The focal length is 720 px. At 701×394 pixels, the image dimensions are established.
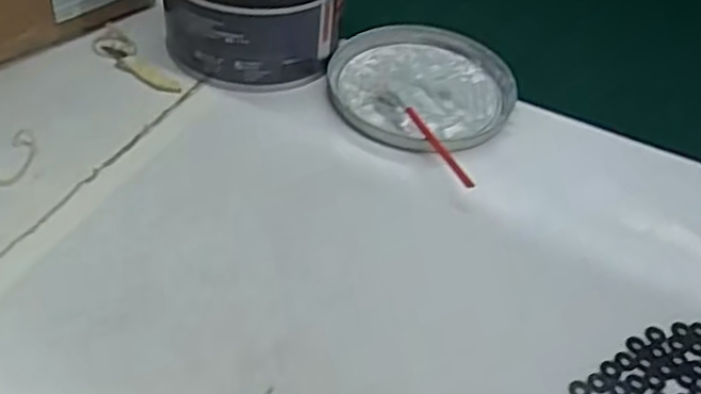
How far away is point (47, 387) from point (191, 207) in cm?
12.2

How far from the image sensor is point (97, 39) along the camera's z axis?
1.669 feet

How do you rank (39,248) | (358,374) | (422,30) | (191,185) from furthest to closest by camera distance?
(422,30)
(191,185)
(39,248)
(358,374)

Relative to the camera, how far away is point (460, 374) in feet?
1.114

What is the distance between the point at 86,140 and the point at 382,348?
0.743ft

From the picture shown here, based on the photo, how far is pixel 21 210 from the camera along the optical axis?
39.2 cm

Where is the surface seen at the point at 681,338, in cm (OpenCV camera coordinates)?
(17.2, 7.3, 37.2)

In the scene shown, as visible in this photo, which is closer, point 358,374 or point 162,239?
point 358,374

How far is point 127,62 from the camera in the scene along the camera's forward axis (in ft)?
1.616

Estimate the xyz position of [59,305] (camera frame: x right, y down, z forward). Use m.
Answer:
(-0.144, 0.054, 0.356)

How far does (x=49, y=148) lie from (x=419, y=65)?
257 mm

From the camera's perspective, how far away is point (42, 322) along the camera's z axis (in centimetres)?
34.9

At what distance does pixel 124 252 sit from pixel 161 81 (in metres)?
0.144

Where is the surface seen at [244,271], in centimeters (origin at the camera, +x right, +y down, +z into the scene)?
(-5.6, 3.9, 37.9)

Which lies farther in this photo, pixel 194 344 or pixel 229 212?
pixel 229 212

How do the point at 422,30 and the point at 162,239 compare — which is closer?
the point at 162,239

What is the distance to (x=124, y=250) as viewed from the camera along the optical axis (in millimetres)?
382

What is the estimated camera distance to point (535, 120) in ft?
1.599

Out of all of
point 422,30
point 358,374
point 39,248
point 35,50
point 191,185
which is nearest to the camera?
point 358,374

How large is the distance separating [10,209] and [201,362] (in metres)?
0.144

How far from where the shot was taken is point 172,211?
0.402 m

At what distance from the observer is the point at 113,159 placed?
16.79 inches

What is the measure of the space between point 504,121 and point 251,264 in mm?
205
